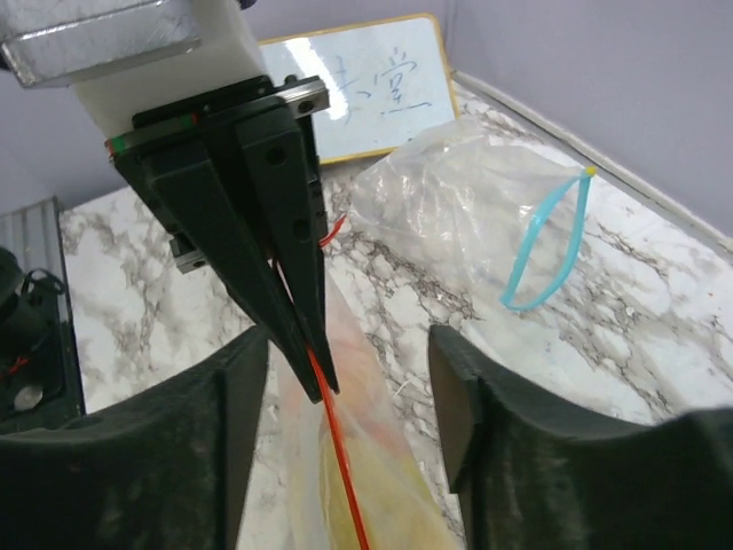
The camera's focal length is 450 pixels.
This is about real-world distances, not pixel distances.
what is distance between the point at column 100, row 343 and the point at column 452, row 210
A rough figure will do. 44 cm
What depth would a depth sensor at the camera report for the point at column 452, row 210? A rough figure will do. 49 cm
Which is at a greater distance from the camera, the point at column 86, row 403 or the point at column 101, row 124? the point at column 86, row 403
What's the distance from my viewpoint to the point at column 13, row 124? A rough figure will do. 63 cm
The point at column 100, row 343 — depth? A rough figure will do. 53 cm
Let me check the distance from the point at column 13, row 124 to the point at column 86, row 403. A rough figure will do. 43 cm
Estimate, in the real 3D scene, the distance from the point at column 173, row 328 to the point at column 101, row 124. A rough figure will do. 43 cm
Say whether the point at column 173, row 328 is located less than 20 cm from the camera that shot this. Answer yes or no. no
